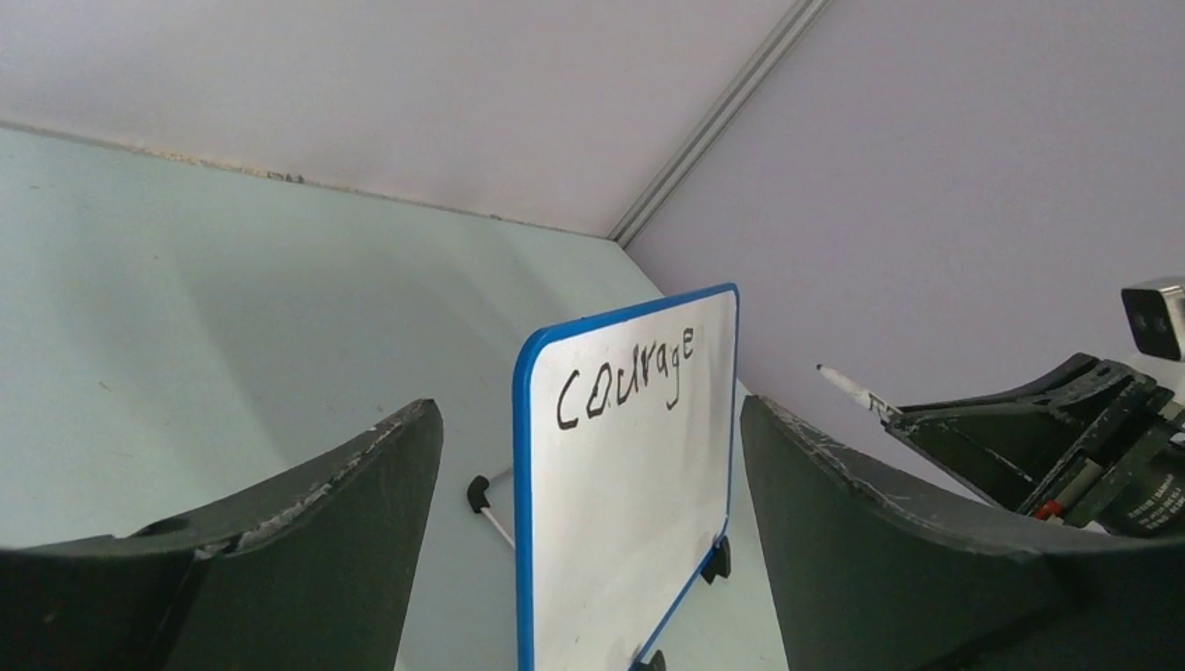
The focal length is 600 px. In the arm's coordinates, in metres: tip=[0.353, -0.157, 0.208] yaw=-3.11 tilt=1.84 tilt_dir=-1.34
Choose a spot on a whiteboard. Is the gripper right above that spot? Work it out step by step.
Whiteboard: pixel (628, 517)
Where the gripper would land: below the image
Gap right in the image ≈ 0.102 m
Gap up in the image ≈ 0.106 m
Image right, in the arm's axes = (cos(yaw), sin(yaw)) = (cos(-3.11), sin(-3.11)) = (-1.000, -0.032)
Image up, in the arm's axes = (-sin(yaw), cos(yaw)) = (0.032, -1.000)
Move = gap right × image right + gap up × image up = 0.102 × (-1.000, -0.032) + 0.106 × (0.032, -1.000) = (-0.099, -0.109) m
Target = tip + move = (0.353, -0.157) + (-0.099, -0.109) = (0.254, -0.266) m
Distance to move = √((-0.099)² + (-0.109)²) = 0.147 m
Lined up (within 0.02 m)? 0.147 ≥ 0.02, so no
